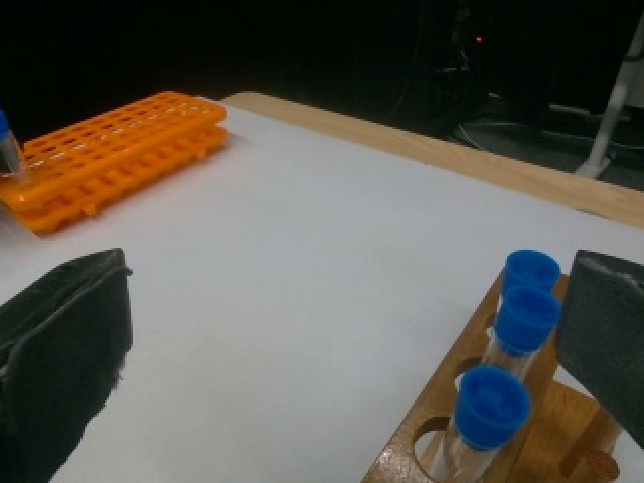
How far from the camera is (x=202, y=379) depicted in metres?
0.26

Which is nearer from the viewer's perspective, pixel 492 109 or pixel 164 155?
pixel 164 155

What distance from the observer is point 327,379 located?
0.854 feet

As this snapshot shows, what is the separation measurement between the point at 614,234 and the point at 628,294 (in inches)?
13.13

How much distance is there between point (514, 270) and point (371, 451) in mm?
131

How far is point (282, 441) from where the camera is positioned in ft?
0.76

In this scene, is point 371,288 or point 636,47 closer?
point 371,288

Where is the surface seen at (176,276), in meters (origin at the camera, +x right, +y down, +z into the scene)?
(-0.115, 0.028, 0.339)

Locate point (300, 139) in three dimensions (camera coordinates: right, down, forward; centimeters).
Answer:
(-2.6, -12.1, 52.1)

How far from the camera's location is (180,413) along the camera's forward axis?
0.806 ft

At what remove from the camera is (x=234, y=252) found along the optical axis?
1.180 feet

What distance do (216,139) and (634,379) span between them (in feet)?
1.57

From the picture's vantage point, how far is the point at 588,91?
1879mm

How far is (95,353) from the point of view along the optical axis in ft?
0.23

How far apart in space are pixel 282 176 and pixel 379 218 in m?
0.12

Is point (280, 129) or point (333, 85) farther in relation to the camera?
point (333, 85)

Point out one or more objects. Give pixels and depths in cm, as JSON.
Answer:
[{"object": "orange rack", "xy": [113, 151], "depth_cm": 41.9}]

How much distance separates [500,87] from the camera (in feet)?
6.30
